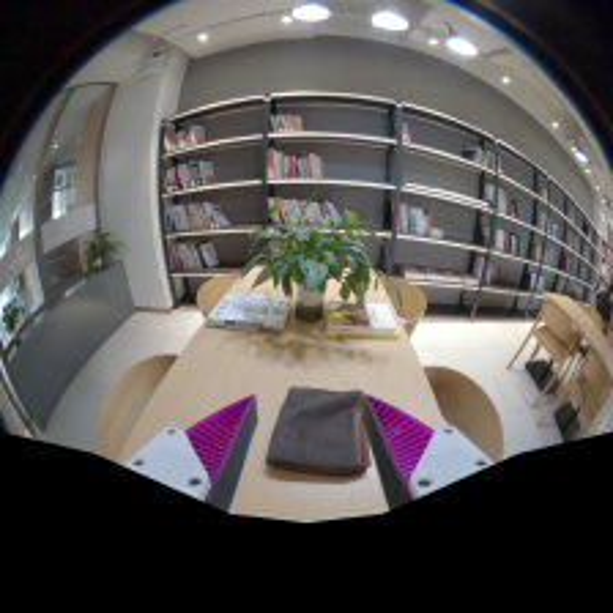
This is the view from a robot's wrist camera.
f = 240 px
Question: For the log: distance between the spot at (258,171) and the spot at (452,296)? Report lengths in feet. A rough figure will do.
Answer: 8

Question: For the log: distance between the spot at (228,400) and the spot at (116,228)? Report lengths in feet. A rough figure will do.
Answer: 8

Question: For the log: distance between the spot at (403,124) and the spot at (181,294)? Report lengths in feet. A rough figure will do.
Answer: 9

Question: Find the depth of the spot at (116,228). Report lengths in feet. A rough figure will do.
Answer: 6

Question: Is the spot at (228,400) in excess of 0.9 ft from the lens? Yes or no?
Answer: Yes.

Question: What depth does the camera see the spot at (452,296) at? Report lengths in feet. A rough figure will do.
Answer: 8

